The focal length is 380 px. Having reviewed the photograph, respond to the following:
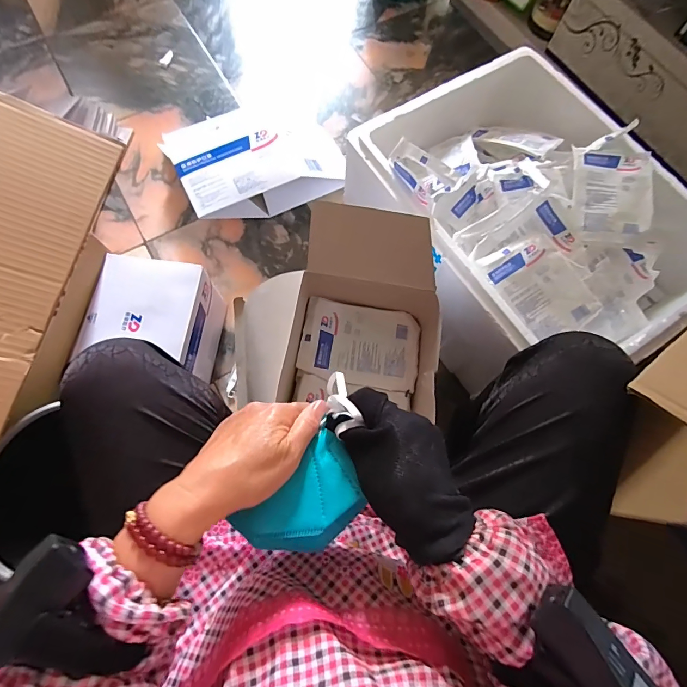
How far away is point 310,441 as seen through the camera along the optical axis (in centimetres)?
32.7

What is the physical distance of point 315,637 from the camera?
0.912 feet

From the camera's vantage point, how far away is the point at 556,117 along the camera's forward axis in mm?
769

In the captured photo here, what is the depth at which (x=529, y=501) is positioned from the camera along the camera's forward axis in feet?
1.272

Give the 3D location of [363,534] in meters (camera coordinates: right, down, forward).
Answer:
(0.021, 0.206, 0.410)

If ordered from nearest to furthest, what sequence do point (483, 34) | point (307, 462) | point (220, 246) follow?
1. point (307, 462)
2. point (220, 246)
3. point (483, 34)

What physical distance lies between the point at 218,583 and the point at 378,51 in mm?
1362

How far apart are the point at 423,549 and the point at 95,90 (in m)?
1.378

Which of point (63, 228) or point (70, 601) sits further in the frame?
point (63, 228)

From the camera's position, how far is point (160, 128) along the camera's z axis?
1013 mm

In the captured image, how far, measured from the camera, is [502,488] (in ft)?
1.330

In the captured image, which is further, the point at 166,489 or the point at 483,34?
the point at 483,34

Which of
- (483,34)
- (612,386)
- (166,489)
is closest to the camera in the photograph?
(166,489)

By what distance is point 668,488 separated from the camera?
1.621ft

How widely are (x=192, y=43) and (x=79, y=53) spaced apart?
32.0 cm

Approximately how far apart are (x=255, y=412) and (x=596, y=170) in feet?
2.250

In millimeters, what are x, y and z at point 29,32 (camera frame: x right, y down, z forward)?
(-921, -913, 1114)

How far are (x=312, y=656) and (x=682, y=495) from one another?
48.3cm

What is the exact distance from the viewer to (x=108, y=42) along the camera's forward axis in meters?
1.108

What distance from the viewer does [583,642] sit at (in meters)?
0.219

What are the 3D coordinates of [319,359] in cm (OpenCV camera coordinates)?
(-3.7, 2.5, 58.9)

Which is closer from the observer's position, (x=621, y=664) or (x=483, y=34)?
(x=621, y=664)

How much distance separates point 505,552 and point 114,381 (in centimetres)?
38.2
